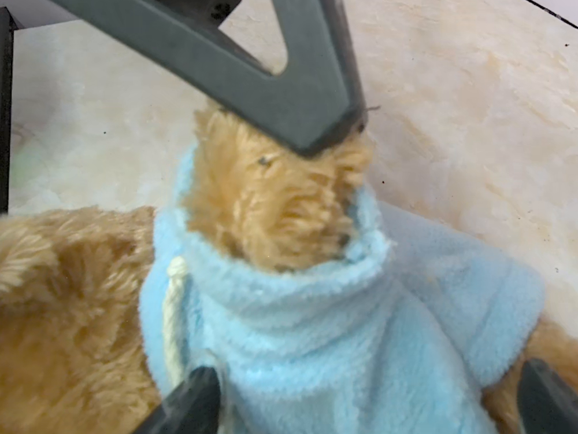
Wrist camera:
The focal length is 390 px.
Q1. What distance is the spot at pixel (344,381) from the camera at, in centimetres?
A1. 8.2

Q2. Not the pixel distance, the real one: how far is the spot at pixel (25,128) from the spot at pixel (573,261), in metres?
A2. 0.498

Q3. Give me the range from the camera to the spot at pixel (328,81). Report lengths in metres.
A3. 0.070

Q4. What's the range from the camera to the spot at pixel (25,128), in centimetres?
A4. 41.6

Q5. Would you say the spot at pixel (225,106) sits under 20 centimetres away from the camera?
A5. yes

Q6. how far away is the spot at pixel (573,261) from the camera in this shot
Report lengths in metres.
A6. 0.277

